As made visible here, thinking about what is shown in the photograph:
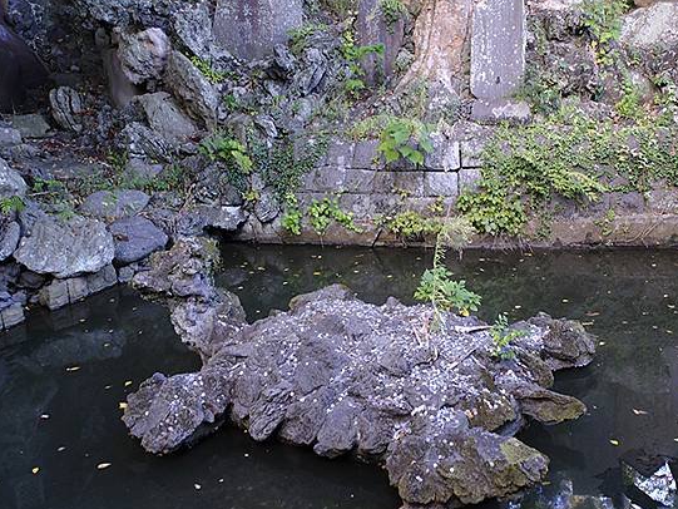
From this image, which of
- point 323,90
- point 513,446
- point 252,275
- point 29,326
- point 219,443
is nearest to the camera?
point 513,446

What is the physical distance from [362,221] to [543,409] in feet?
17.6

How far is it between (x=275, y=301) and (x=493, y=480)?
405 cm

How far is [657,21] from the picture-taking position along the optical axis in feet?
35.3

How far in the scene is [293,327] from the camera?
16.9 feet

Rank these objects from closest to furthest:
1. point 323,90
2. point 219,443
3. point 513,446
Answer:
point 513,446
point 219,443
point 323,90

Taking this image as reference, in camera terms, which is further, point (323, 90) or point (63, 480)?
point (323, 90)

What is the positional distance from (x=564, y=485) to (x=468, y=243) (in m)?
5.46

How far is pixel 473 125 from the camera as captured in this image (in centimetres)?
989

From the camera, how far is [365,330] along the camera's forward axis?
5011 mm

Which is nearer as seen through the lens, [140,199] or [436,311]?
[436,311]

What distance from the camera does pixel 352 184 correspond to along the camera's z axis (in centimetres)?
977

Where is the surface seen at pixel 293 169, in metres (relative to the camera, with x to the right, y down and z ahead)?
(-0.70, -1.32, 9.88)

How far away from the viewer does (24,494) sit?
415cm

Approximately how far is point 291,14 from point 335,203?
13.8 feet

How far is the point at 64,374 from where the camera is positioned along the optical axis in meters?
5.82

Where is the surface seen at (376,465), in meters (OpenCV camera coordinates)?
(0.25, 1.41, 4.21)

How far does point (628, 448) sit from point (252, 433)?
2.57 meters

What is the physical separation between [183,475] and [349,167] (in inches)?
252

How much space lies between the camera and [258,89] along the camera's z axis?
10.5 meters

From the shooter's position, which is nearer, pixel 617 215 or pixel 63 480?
pixel 63 480

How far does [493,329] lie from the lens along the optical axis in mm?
5155

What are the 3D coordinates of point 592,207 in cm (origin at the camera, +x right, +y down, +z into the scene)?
(364, -68, 905)
